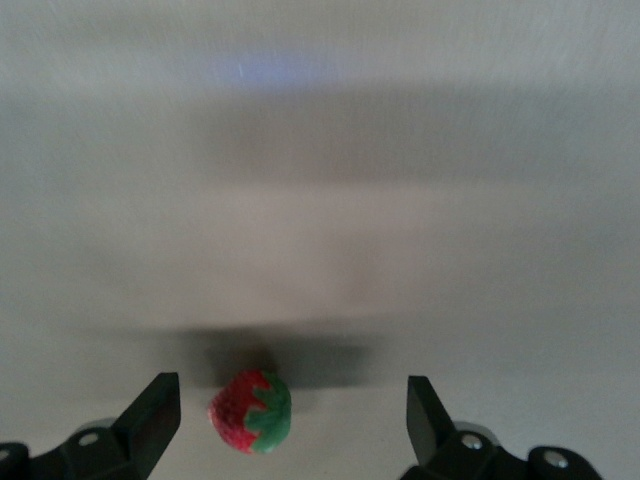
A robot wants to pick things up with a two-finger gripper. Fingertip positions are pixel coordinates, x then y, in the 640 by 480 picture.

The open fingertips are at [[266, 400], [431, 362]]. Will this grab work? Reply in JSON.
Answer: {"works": false, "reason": "finger_hits_object"}

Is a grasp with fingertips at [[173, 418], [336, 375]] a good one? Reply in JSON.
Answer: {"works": true}

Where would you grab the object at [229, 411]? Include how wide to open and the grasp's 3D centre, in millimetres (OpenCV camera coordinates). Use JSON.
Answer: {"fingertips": [[181, 380], [323, 404]], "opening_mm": 60, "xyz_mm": [-28, 63, 160]}

